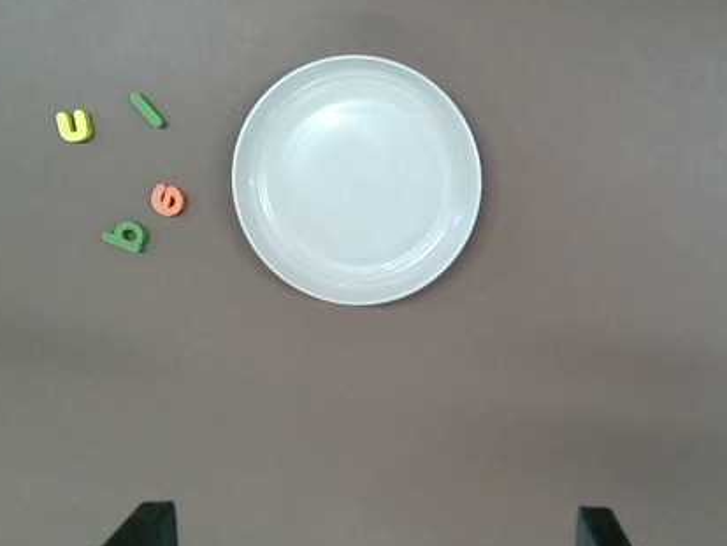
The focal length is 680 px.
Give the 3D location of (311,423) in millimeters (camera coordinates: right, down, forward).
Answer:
(-44, 134, 609)

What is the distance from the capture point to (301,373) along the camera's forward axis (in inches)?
23.72

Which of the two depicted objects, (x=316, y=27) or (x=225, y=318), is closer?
(x=316, y=27)

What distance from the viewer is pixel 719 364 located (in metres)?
0.56

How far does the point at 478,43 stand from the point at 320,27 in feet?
0.42

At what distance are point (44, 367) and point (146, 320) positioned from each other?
0.338ft

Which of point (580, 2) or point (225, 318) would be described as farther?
point (225, 318)

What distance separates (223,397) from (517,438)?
0.859 feet

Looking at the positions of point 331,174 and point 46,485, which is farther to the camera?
point 46,485

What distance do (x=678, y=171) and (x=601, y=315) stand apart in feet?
0.45

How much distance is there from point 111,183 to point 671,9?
481 millimetres

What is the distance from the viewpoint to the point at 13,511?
0.65 metres

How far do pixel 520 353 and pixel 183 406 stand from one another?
0.987ft

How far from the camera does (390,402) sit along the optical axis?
1.964 ft

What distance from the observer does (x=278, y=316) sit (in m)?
0.60

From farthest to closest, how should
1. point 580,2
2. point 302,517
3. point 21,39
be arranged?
1. point 302,517
2. point 21,39
3. point 580,2

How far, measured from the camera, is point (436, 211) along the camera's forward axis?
21.96 inches

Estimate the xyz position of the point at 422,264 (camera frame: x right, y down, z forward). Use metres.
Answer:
(0.050, -0.007, 0.562)

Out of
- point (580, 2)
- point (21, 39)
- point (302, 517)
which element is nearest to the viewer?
point (580, 2)

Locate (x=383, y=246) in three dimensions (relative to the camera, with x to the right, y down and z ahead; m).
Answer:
(0.018, -0.022, 0.570)

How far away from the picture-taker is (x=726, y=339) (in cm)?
56.0

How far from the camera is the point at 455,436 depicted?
598 millimetres

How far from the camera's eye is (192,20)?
0.56m
